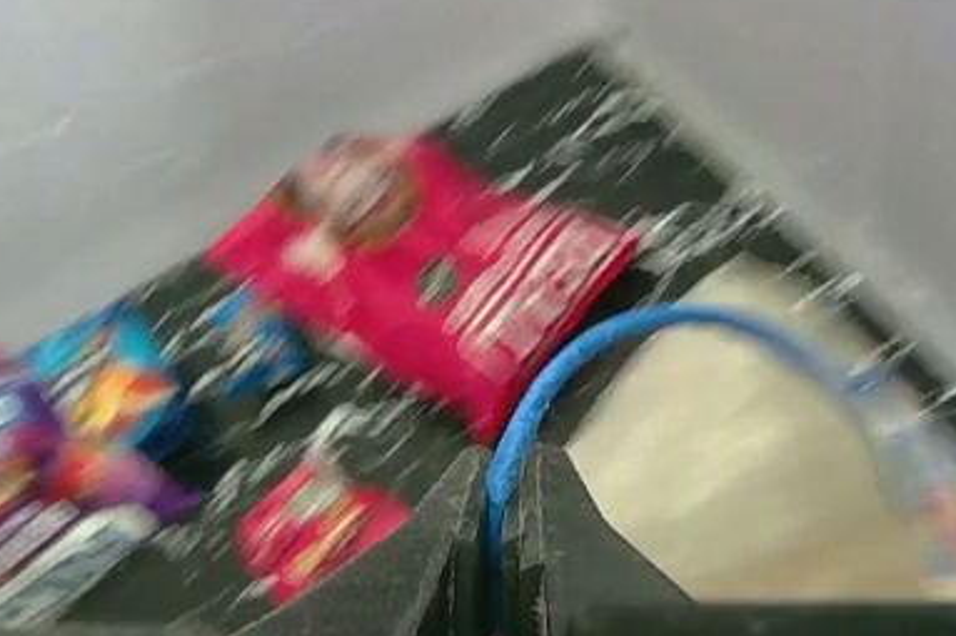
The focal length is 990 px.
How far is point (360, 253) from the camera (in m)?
0.662
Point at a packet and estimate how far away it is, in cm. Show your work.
Position in the image: (318, 517)
Edge pixels: (253, 570), (363, 483)
Apparent size = sqrt((363 - 253)^2 + (570 - 483)^2) = 140 px
Actual size: about 8.7 cm
Distance from the camera = focal length * actual size / apparent size = 990 * 8.7 / 140 = 61.5 cm
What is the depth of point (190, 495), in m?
0.676
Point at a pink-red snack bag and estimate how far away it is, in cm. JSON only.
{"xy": [455, 278], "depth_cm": 64.0}
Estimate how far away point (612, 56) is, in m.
0.869
